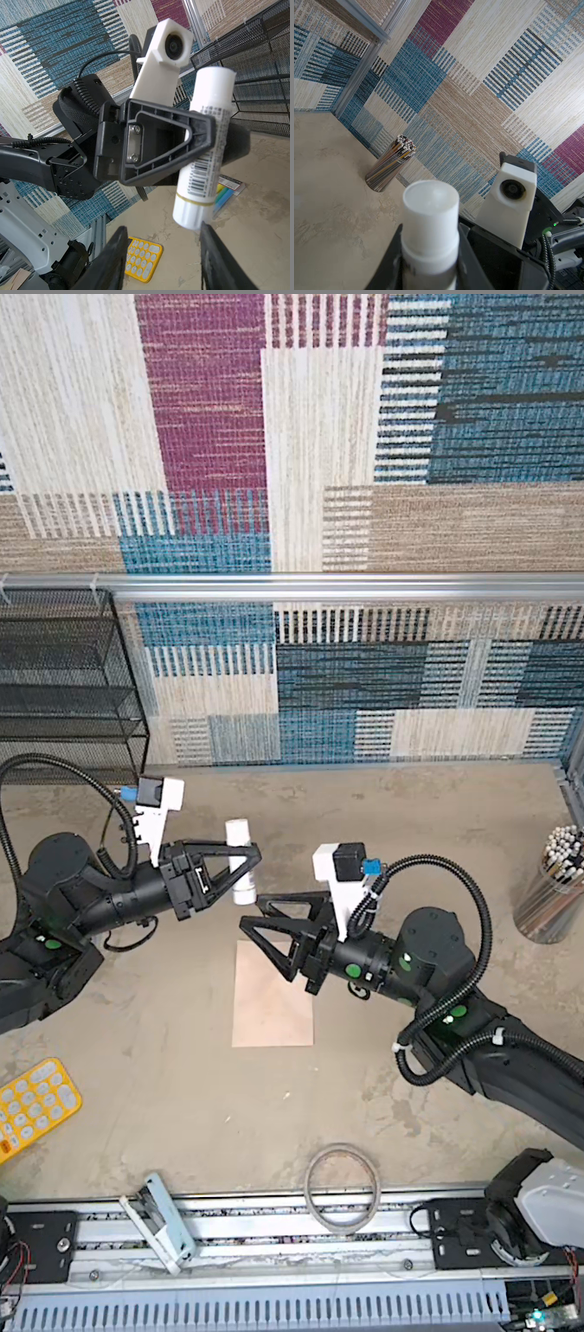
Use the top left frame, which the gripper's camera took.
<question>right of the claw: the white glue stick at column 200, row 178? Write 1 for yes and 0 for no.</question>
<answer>1</answer>
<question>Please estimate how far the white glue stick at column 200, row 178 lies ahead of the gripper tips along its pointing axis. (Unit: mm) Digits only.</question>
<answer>14</answer>
